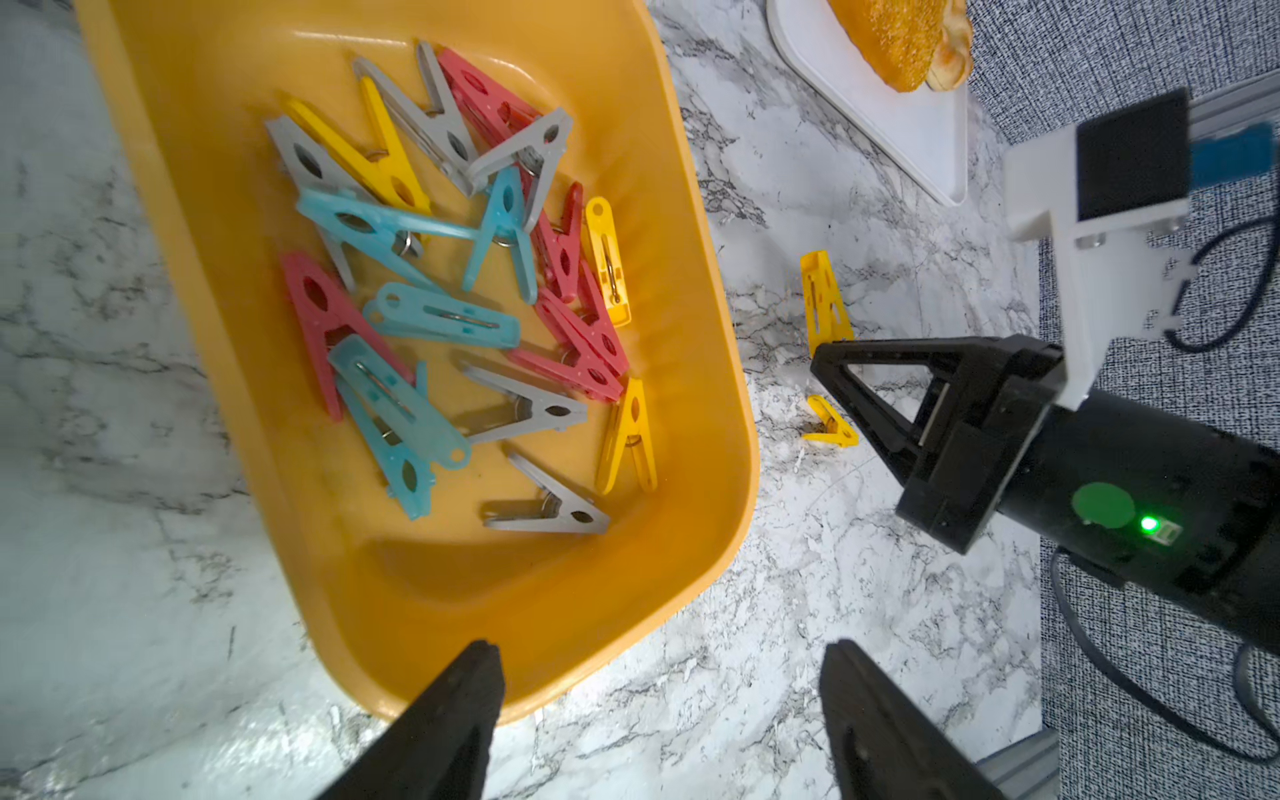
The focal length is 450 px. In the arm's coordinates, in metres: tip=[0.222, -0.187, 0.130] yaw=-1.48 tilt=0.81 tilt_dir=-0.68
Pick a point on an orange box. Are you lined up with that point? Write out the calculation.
Orange box: pixel (402, 590)
Going straight down, the gripper lands at: (489, 553)
Gap right in the picture ≈ -0.033 m
Gap up in the picture ≈ -0.008 m
Picture right, in the arm's axes = (cos(yaw), sin(yaw)) = (cos(-1.48), sin(-1.48)) = (0.091, -0.996)
Picture up, in the arm's axes = (-sin(yaw), cos(yaw)) = (0.996, 0.091)
Move = gap right * picture right + gap up * picture up = -0.033 * (0.091, -0.996) + (-0.008) * (0.996, 0.091) = (-0.011, 0.032) m
Target = tip + move = (0.222, -0.187) + (-0.011, 0.032) = (0.211, -0.155) m
Distance to move = sqrt((-0.011)^2 + 0.032^2) = 0.034 m
Lined up (within 0.02 m)? 0.034 >= 0.02, so no
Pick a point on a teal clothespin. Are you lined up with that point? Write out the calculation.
Teal clothespin: pixel (411, 312)
Going straight down, the gripper lands at: (489, 553)
Gap right in the picture ≈ -0.035 m
Gap up in the picture ≈ 0.087 m
Picture right, in the arm's axes = (cos(yaw), sin(yaw)) = (cos(-1.48), sin(-1.48)) = (0.091, -0.996)
Picture up, in the arm's axes = (-sin(yaw), cos(yaw)) = (0.996, 0.091)
Move = gap right * picture right + gap up * picture up = -0.035 * (0.091, -0.996) + 0.087 * (0.996, 0.091) = (0.083, 0.043) m
Target = tip + move = (0.222, -0.187) + (0.083, 0.043) = (0.305, -0.144) m
Distance to move = sqrt(0.083^2 + 0.043^2) = 0.093 m
Lined up (within 0.02 m)? 0.093 >= 0.02, so no
